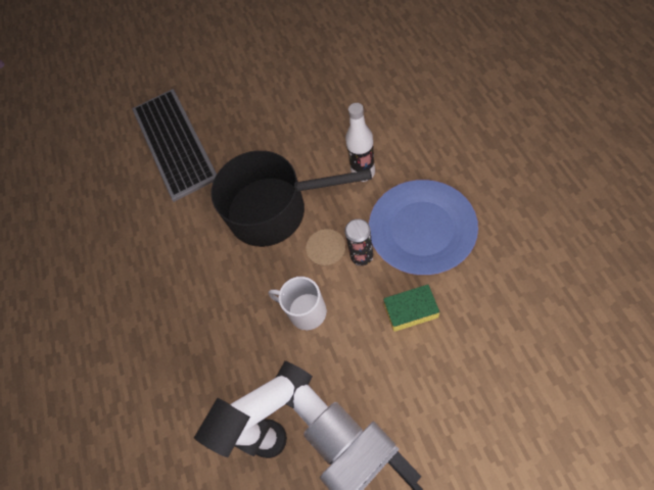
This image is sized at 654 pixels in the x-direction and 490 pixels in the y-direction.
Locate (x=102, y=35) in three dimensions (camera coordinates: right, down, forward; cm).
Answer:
(-72.2, -67.6, 158.5)

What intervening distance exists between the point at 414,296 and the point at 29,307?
0.91 meters

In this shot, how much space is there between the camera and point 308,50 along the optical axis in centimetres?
143.5

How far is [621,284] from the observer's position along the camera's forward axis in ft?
3.36

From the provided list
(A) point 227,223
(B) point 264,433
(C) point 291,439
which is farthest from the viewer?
(A) point 227,223

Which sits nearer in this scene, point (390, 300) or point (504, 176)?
point (390, 300)

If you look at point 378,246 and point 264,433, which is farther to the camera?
point 378,246

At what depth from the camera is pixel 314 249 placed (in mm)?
1148

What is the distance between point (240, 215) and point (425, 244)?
453mm

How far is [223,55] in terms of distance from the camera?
4.829 ft

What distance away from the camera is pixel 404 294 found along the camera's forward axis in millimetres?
1036

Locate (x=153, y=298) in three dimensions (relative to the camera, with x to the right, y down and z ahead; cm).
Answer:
(-40.5, 12.6, 115.2)

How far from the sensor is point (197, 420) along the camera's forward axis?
1.02 meters

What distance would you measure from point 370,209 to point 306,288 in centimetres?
25.8

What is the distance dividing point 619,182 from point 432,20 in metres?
0.69

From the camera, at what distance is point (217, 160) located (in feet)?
4.28

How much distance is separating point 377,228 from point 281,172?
0.28 metres

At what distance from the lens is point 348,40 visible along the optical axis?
4.695 ft

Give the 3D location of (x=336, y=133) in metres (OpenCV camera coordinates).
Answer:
(0.025, -0.293, 1.291)

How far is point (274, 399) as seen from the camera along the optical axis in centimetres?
73.0

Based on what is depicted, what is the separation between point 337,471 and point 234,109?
1.00 metres

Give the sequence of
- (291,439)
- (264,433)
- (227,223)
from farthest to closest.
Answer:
(227,223) → (291,439) → (264,433)
